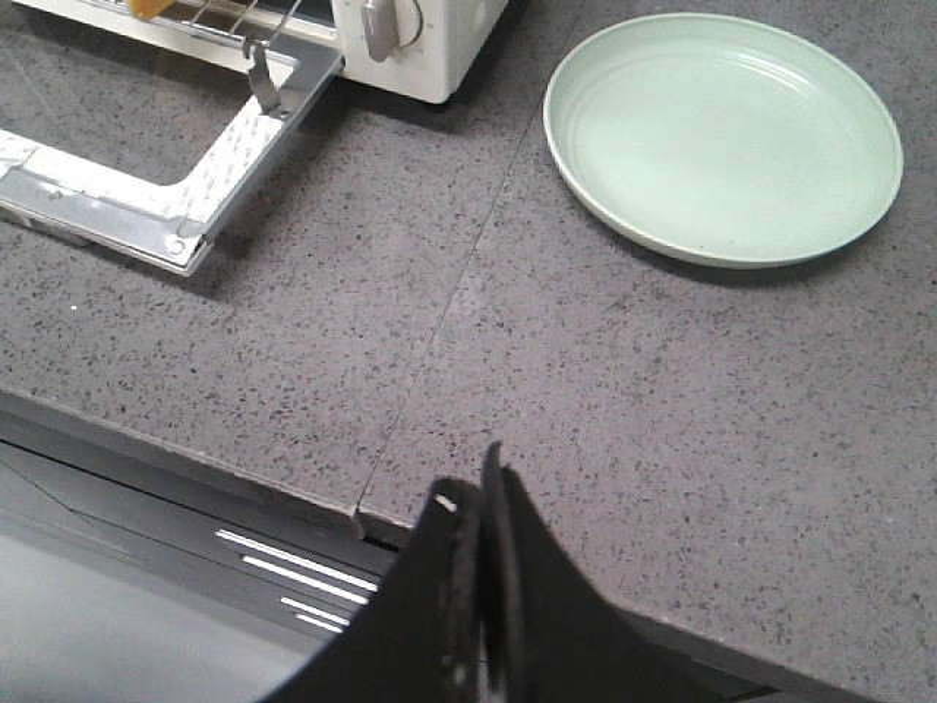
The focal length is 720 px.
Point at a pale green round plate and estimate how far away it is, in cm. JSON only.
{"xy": [721, 135], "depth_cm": 43.4}
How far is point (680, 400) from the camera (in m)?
0.344
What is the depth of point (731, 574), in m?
0.302
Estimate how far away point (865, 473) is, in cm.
32.7
